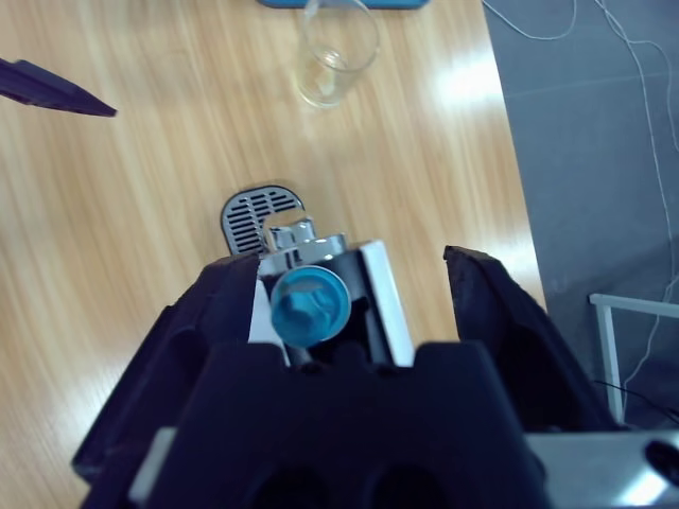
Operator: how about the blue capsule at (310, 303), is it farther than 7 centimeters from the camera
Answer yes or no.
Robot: yes
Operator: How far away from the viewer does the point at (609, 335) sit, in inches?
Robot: Estimated at 61.0 inches.
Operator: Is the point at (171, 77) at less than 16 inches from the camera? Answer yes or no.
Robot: yes
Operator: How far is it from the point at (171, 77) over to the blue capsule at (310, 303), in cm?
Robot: approx 31.4 centimeters
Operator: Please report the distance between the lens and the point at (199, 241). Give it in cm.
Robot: Approximately 32.6 centimeters.
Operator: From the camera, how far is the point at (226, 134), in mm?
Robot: I'd estimate 328 millimeters.
